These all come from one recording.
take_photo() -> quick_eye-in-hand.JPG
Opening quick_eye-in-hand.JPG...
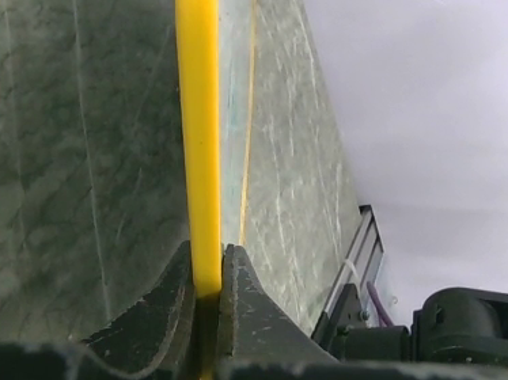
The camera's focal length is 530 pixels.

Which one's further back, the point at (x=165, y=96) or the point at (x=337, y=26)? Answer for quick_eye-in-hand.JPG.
point at (x=337, y=26)

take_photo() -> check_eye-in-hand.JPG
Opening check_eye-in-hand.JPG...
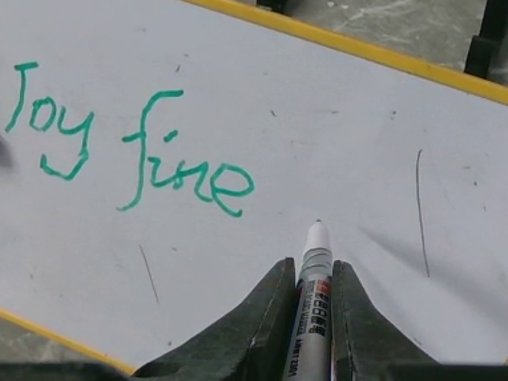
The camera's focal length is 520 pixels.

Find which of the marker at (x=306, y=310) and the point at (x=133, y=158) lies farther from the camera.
point at (x=133, y=158)

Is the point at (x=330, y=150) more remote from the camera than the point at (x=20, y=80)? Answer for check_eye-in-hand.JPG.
no

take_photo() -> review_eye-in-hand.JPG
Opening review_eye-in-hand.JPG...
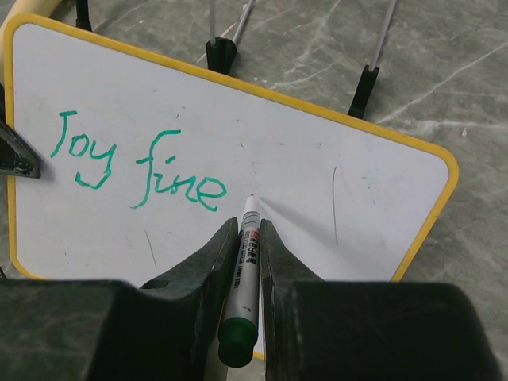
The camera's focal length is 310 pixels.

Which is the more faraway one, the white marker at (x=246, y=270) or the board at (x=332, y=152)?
board

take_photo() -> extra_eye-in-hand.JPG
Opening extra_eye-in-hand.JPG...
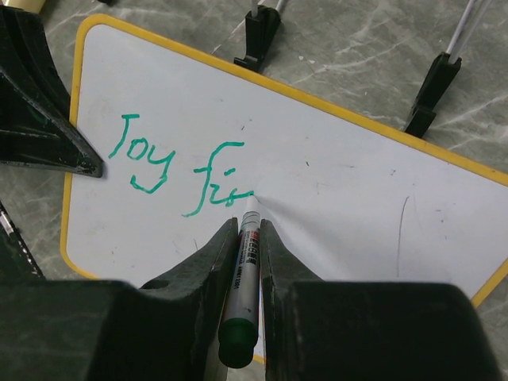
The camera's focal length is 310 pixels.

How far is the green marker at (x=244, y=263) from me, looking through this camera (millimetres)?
110

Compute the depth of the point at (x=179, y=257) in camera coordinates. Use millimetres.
235

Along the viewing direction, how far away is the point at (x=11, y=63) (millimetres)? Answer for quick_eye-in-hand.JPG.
208

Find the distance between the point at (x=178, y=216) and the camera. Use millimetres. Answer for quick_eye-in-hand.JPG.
299

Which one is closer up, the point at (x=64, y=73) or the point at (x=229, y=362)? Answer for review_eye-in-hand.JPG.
point at (x=229, y=362)

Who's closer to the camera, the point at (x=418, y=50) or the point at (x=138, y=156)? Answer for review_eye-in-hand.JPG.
point at (x=138, y=156)

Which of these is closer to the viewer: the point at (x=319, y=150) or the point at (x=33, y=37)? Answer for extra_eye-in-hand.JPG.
point at (x=319, y=150)

